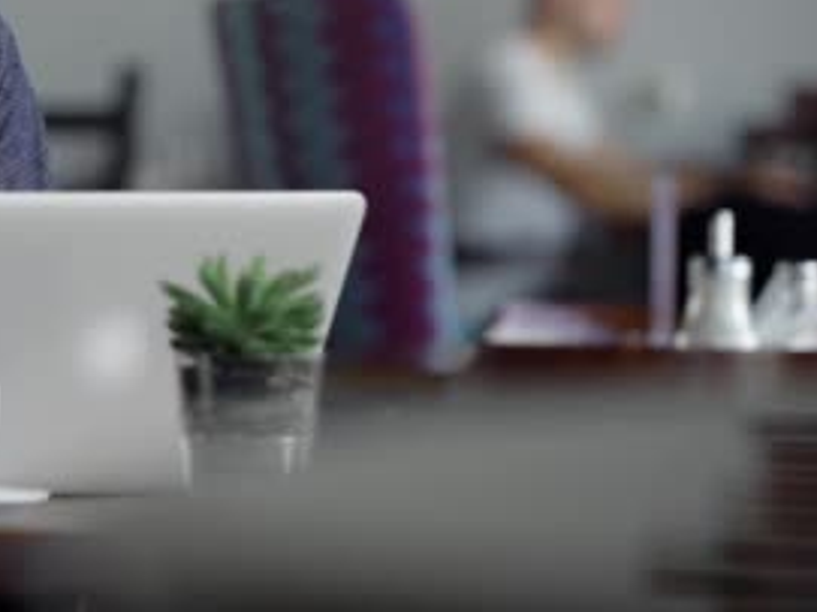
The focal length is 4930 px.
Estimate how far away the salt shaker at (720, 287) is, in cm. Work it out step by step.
Endpoints: (720, 208), (720, 350)
Real span ≈ 12.3 cm
Apparent span = 350 - 208 = 142 px
Depth = focal length * real span / apparent span = 4930 * 12.3 / 142 = 427.0 cm
